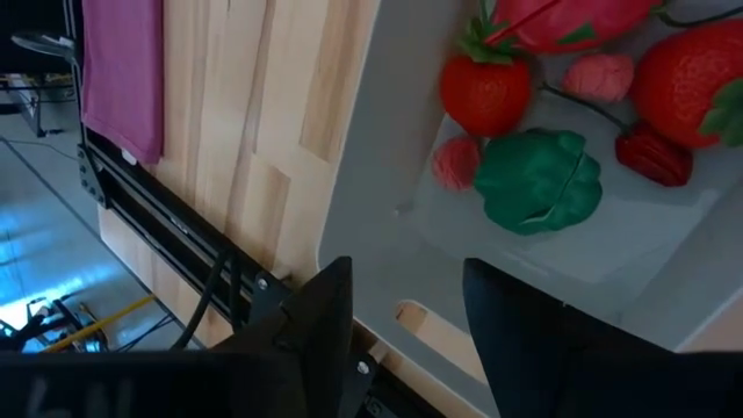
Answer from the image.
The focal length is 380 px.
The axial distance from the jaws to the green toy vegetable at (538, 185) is 4.3 centimetres.
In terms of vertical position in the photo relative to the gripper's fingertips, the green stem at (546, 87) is further up.
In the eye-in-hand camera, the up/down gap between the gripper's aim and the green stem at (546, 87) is 5.1 centimetres up.
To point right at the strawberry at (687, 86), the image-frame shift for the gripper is up.
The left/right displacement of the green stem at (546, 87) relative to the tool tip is 6.9 centimetres to the right.
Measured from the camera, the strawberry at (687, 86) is 12.4 centimetres away.
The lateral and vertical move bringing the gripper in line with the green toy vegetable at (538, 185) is 5.3 centimetres to the right and 1.6 centimetres up.
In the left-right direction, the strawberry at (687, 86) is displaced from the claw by 9.4 centimetres to the right.
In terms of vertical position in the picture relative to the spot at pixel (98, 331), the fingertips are further up.
